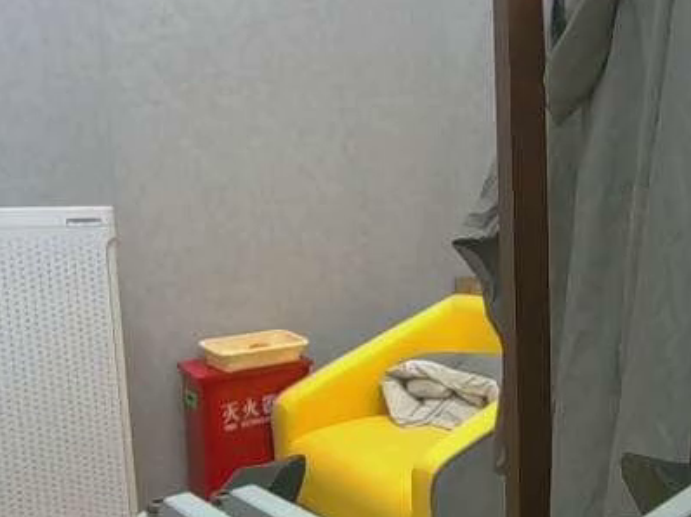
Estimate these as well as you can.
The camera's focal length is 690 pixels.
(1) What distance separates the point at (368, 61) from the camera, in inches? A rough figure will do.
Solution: 94 inches
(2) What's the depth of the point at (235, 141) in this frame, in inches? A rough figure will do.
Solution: 85 inches
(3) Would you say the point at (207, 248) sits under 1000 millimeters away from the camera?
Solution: no
